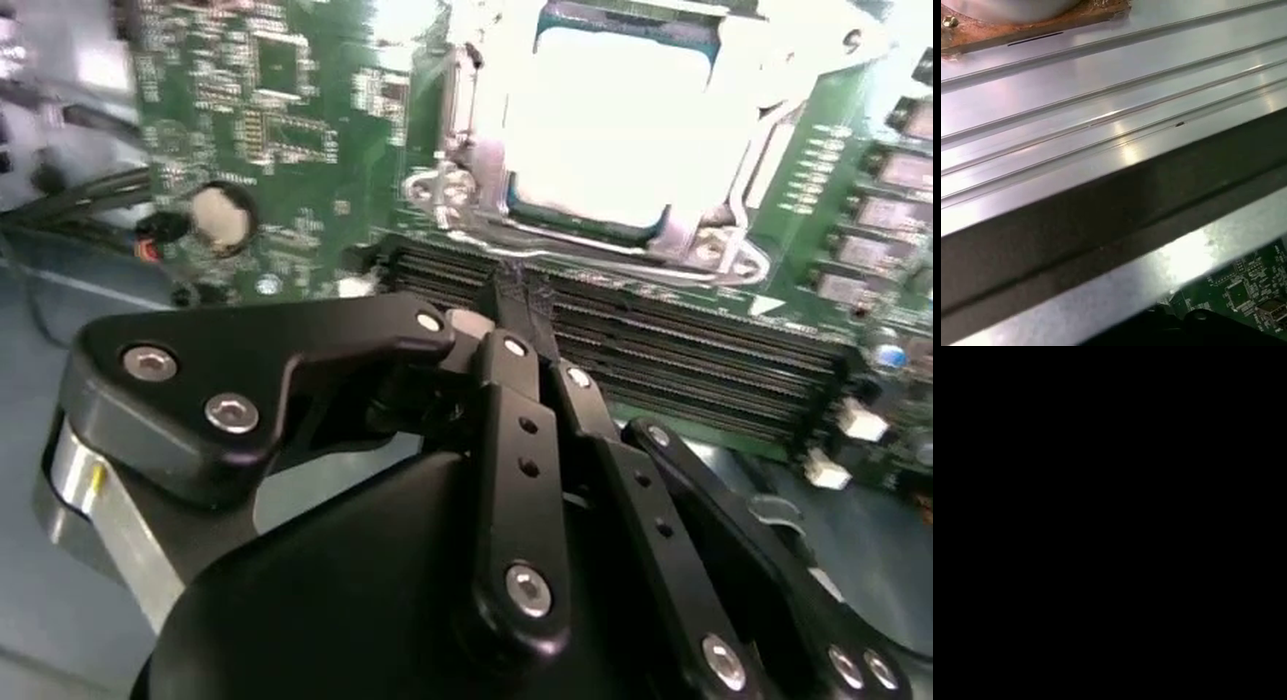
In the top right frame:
(1) I want to know how far point (1033, 13) is from the camera. In mm, please. Return JSON.
Solution: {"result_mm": 208}
(2) What depth would a depth sensor at the camera report for the ribbed metal table near (1060, 107) (mm)? Return JSON.
Solution: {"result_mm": 217}
(3) Measure how far point (998, 61) and the ribbed metal table near (1060, 107) are from each other. In mm, please. Return JSON.
Solution: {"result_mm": 57}
(4) Estimate the real-world distance between point (1102, 115) and point (1033, 13). In mm, please. Return JSON.
Solution: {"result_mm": 88}
(5) What's the depth to point (1279, 291) (mm)? Return JSON.
Solution: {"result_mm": 207}
